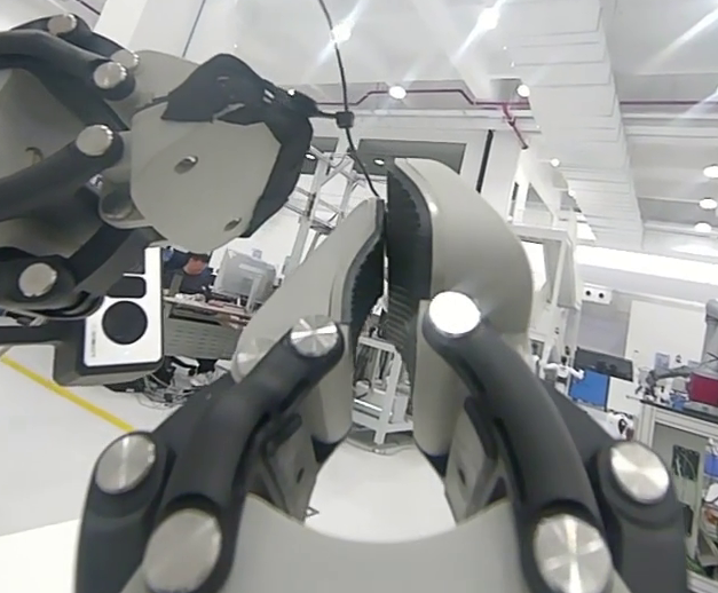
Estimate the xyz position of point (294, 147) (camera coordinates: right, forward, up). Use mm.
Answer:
(-19, 147, 45)

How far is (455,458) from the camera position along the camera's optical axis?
0.095 m

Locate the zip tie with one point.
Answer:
(329,22)

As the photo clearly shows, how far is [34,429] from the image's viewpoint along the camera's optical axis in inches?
111.70

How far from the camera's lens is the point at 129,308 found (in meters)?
0.226

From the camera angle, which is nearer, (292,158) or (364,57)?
(292,158)

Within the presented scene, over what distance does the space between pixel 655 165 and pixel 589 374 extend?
9.748 feet

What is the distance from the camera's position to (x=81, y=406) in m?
3.278

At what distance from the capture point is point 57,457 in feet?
8.547

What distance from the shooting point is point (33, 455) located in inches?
101.00

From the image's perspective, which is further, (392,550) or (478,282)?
(478,282)

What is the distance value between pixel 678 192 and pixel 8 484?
7.632 meters

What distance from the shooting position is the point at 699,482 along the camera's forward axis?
110.57 inches

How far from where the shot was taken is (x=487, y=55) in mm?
5551

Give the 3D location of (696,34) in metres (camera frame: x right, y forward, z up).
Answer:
(3.308, 4.407, 2.547)

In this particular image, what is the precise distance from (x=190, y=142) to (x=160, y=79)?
29 millimetres

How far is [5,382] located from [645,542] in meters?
3.931

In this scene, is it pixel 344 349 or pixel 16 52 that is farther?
pixel 16 52
